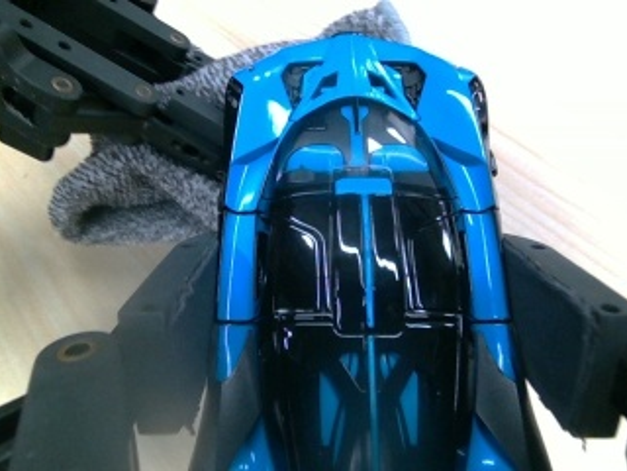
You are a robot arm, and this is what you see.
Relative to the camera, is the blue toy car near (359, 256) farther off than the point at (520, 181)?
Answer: No.
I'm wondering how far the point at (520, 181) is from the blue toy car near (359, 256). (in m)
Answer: 0.163
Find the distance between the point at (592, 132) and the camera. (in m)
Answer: 0.218
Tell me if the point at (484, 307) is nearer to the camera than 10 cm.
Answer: Yes.
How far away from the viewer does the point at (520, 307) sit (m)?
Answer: 0.080
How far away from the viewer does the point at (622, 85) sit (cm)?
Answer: 22.9
